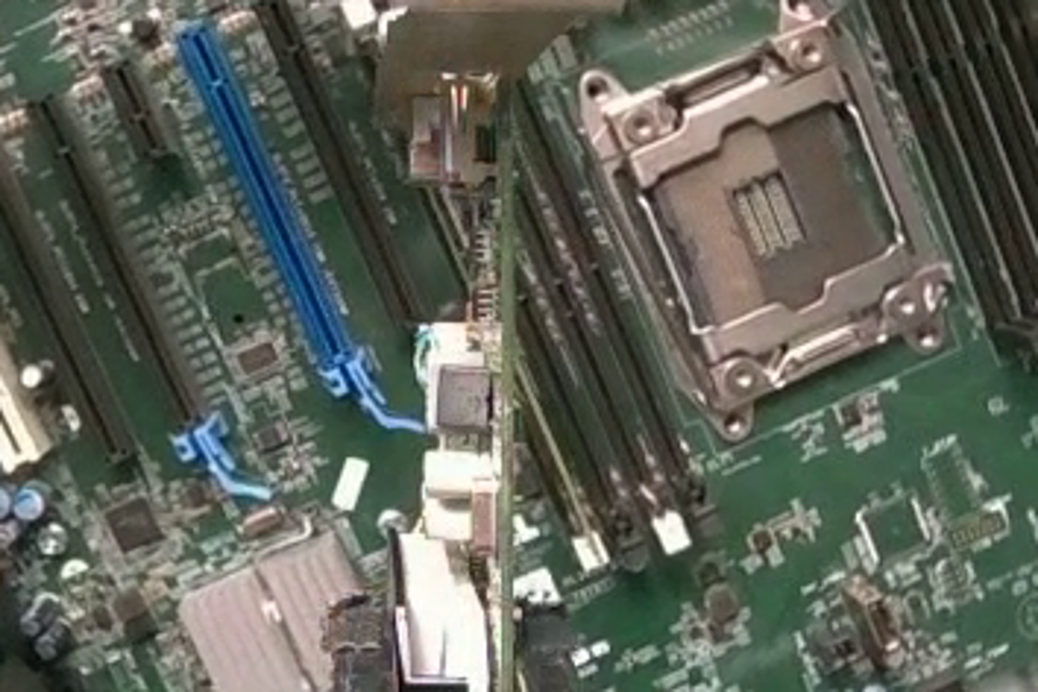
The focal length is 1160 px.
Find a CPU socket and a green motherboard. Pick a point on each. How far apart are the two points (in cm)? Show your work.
CPU socket: at (775, 221), depth ≈ 29.8 cm
Green motherboard: at (866, 564), depth ≈ 30.9 cm
Gap in the image plane ≈ 9.6 cm
Depth gap = 30.9 − 29.8 = 1.1 cm
Distance = √(gap in the image plane² + depth gap²) = √(9.6² + 1.1²) = 9.7 cm
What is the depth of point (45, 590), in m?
0.299
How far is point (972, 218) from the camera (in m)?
0.295
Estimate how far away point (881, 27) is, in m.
0.293
